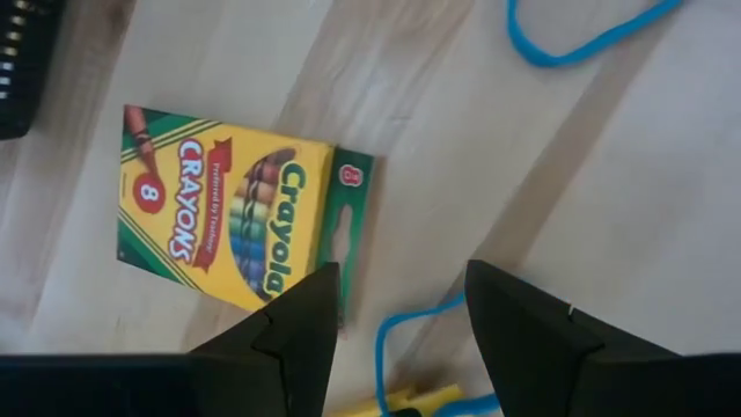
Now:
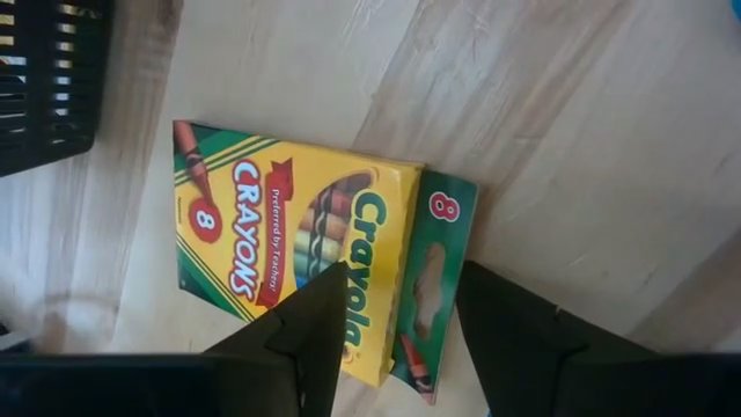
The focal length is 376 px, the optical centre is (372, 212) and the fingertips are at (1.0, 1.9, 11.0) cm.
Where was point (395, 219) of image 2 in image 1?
[312, 184]
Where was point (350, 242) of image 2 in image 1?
[277, 205]
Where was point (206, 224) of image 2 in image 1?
[150, 196]
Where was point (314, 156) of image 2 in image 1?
[250, 136]
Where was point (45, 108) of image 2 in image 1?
out of view
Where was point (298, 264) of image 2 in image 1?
[232, 226]
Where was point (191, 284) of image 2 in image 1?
[130, 254]
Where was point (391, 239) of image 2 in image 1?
[310, 200]
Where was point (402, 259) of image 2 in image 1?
[318, 217]
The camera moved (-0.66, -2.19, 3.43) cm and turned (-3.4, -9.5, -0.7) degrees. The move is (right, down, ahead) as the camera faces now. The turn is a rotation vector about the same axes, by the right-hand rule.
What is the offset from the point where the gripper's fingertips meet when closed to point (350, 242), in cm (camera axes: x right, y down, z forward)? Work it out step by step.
Match in image 1: (277, 205)
Lens distortion: small
With the camera's turn undone = (277, 205) rotated by (3.4, 9.5, 0.7) degrees = (341, 182)
Parallax in y = 182 - 242 = -60 px
Pixels from centre = 182 - 212 = -30 px
Depth = (focal length * move down - pixels from centre * move ahead) / parallax = (376 * (-2.19) - (-30) * 3.43) / (-60) = (-823.44 - (-102.9)) / (-60) = -720.54 / (-60) = 12.0 cm
Right of the camera = (x - centre x) * depth / focal length = (350 - 372) * 12.0 / 376 = -0.7 cm
Down from the camera = (y - centre y) * depth / focal length = (242 - 212) * 12.0 / 376 = 1.0 cm
From the fingertips = (right, down, depth) - fingertips = (-0.7, 1.0, 12.0) - (1.0, 1.9, 11.0) = (-1.7, -0.9, 1.0) cm
If I closed now, would that point be between the fingertips? maybe
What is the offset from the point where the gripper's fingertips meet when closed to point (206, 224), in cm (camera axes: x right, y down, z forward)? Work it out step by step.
Match in image 1: (150, 196)
Lens distortion: small
With the camera's turn undone = (150, 196) rotated by (3.4, 9.5, 0.7) degrees = (227, 173)
Parallax in y = 173 - 224 = -51 px
Pixels from centre = 173 - 212 = -39 px
Depth = (focal length * move down - pixels from centre * move ahead) / parallax = (376 * (-2.19) - (-39) * 3.43) / (-51) = (-823.44 - (-133.77)) / (-51) = -689.67 / (-51) = 13.5 cm
Right of the camera = (x - centre x) * depth / focal length = (206 - 372) * 13.5 / 376 = -6.0 cm
Down from the camera = (y - centre y) * depth / focal length = (224 - 212) * 13.5 / 376 = 0.4 cm
From the fingertips = (right, down, depth) - fingertips = (-6.0, 0.4, 13.5) - (1.0, 1.9, 11.0) = (-7.0, -1.5, 2.5) cm
If I closed now, would that point be between the fingertips? no
